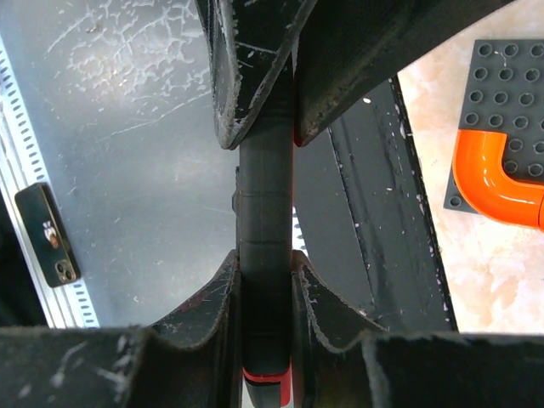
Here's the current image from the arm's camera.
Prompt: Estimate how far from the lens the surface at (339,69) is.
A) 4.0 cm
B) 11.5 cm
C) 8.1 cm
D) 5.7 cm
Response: C)

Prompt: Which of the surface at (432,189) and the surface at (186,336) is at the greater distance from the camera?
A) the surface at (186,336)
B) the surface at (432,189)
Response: B)

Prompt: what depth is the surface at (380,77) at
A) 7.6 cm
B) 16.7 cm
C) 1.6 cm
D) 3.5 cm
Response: A)

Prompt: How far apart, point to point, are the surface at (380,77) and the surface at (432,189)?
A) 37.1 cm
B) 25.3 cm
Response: B)

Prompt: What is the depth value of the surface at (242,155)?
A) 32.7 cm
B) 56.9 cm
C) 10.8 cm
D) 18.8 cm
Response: C)

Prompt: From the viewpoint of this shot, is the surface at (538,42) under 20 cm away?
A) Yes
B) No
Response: B)

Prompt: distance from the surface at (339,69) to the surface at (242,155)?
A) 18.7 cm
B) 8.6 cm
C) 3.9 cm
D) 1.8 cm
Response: C)

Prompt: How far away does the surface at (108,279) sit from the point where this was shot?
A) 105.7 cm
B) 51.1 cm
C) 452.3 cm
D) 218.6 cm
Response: B)

